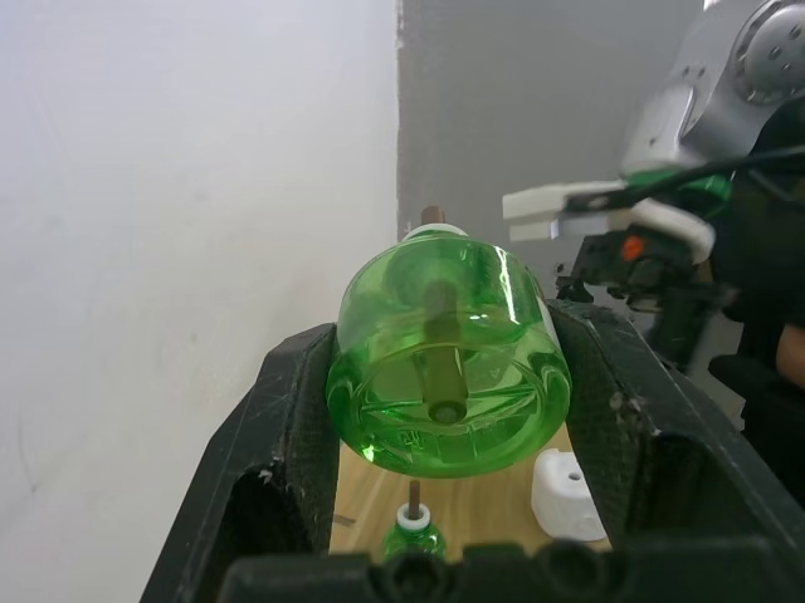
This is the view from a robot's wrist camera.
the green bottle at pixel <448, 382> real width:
4.1 centimetres
